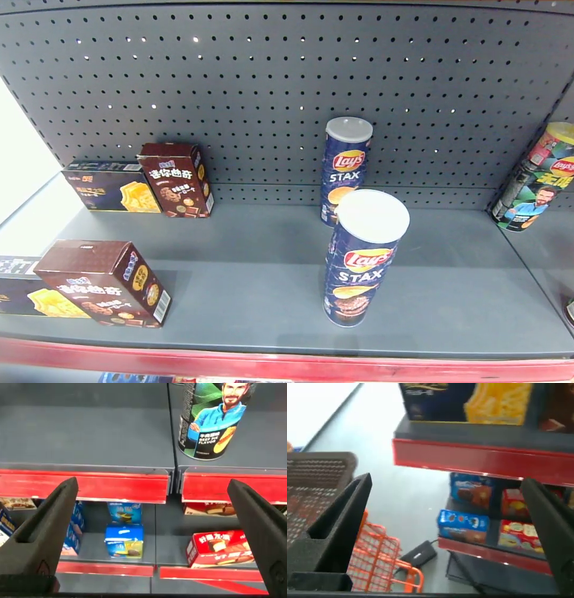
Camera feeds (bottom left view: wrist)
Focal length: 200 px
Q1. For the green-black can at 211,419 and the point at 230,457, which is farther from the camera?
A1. I think the point at 230,457.

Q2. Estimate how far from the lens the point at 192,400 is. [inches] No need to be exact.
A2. It's about 8 in away.

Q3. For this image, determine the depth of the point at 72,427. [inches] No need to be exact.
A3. Roughly 12 in from the viewpoint.

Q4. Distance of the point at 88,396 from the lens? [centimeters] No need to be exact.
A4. 35 cm, roughly.

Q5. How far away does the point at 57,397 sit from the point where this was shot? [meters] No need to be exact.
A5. I'd say 0.35 m.

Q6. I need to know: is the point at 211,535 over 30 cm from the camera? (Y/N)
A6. Y

